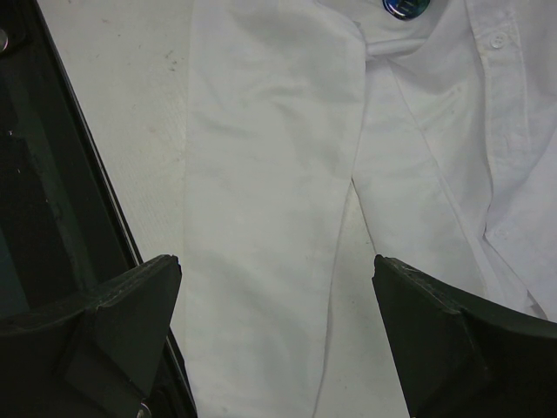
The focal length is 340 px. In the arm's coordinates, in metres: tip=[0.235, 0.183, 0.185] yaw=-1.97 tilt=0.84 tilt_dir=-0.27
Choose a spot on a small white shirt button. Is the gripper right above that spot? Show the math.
Small white shirt button: pixel (499, 39)
Spot straight below the gripper: (299, 221)
Offset right in the picture ≈ 0.173 m
Offset up in the picture ≈ 0.160 m
Picture right, in the arm's axes = (cos(yaw), sin(yaw)) = (cos(-1.97), sin(-1.97)) = (-0.389, -0.921)
Picture up, in the arm's axes = (-sin(yaw), cos(yaw)) = (0.921, -0.389)
Move = offset right × picture right + offset up × picture up = 0.173 × (-0.389, -0.921) + 0.160 × (0.921, -0.389) = (0.080, -0.222) m
New position = tip + move = (0.235, 0.183) + (0.080, -0.222) = (0.315, -0.039) m
Length of the move = √(0.080² + (-0.222)²) = 0.236 m
Lined up (within 0.02 m)? 0.236 ≥ 0.02, so no
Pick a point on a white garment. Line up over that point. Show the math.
White garment: pixel (432, 109)
Spot straight below the gripper: (299, 221)
Offset right in the picture ≈ 0.118 m
Offset up in the picture ≈ 0.102 m
Picture right, in the arm's axes = (cos(yaw), sin(yaw)) = (cos(-1.97), sin(-1.97)) = (-0.389, -0.921)
Picture up, in the arm's axes = (-sin(yaw), cos(yaw)) = (0.921, -0.389)
Move = offset right × picture right + offset up × picture up = 0.118 × (-0.389, -0.921) + 0.102 × (0.921, -0.389) = (0.048, -0.148) m
New position = tip + move = (0.235, 0.183) + (0.048, -0.148) = (0.283, 0.035) m
Length of the move = √(0.048² + (-0.148)²) = 0.156 m
Lined up before moving (within 0.02 m)? 0.156 ≥ 0.02, so no
